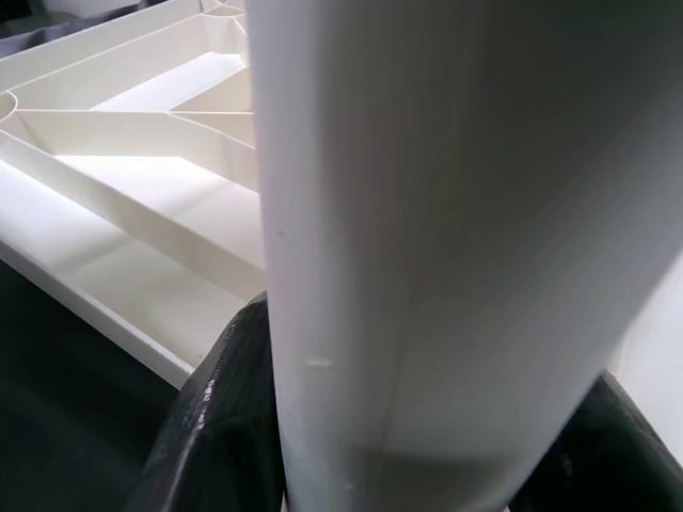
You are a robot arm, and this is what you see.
Do you think the spot at pixel (504, 159) or the spot at pixel (631, 404) is closer to the camera? Looking at the spot at pixel (504, 159) and the spot at pixel (631, 404), the camera sits closer to the spot at pixel (504, 159).
the depth at the spot at pixel (184, 402)? The estimated depth of the spot at pixel (184, 402) from the camera is 2.4 in.
Give me the depth of the spot at pixel (470, 85). In this image, the depth of the spot at pixel (470, 85) is roughly 1.6 in.
From the camera's point of view, is the spot at pixel (345, 177) more than 4 in away? No.
The spot at pixel (235, 372) — depth? The estimated depth of the spot at pixel (235, 372) from the camera is 2.4 in.
the depth at the spot at pixel (374, 38)? The camera's distance to the spot at pixel (374, 38) comes out to 1.6 in.
So how far is the spot at pixel (631, 404) from the spot at pixel (504, 159)? The distance of the spot at pixel (631, 404) from the spot at pixel (504, 159) is about 1.8 in.
